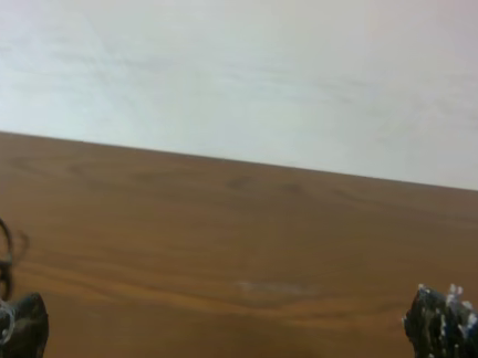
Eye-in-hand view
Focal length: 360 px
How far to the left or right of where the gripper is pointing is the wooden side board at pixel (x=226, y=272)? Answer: For the wooden side board at pixel (x=226, y=272): 3 mm right.
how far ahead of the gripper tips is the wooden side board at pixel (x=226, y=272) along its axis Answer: That'd be 239 mm.
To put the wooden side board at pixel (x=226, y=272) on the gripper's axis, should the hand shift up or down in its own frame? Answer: In the end effector's frame, the vertical direction toward the wooden side board at pixel (x=226, y=272) is down.
